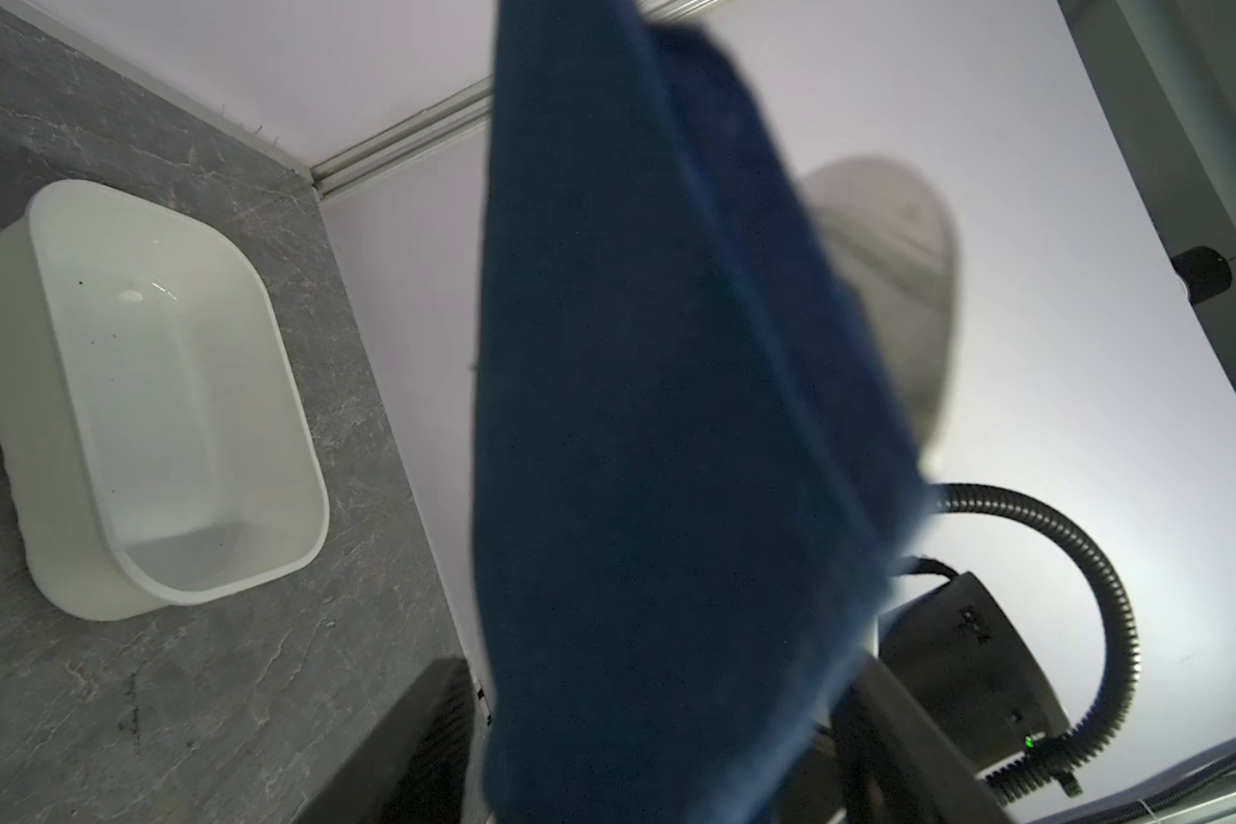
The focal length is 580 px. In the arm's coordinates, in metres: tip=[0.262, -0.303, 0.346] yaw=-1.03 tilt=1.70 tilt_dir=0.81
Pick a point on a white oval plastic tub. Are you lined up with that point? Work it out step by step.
White oval plastic tub: at (168, 490)
Going straight down, the gripper lands: left of the picture
Gap right in the picture ≈ -0.059 m, ignoring height (the point only appears right of the landing spot because of the viewpoint)
Gap up in the picture ≈ 0.292 m
Picture right, in the arm's axes = (cos(yaw), sin(yaw)) = (cos(-1.03), sin(-1.03)) = (0.515, -0.857)
Picture up, in the arm's axes = (-sin(yaw), cos(yaw)) = (0.857, 0.515)
Move = gap right * picture right + gap up * picture up = -0.059 * (0.515, -0.857) + 0.292 * (0.857, 0.515) = (0.220, 0.201) m
New position = tip + move = (0.262, -0.303) + (0.220, 0.201) = (0.482, -0.102) m
Length of the move = sqrt(0.220^2 + 0.201^2) = 0.298 m
Lined up (within 0.02 m)? 0.298 >= 0.02, so no
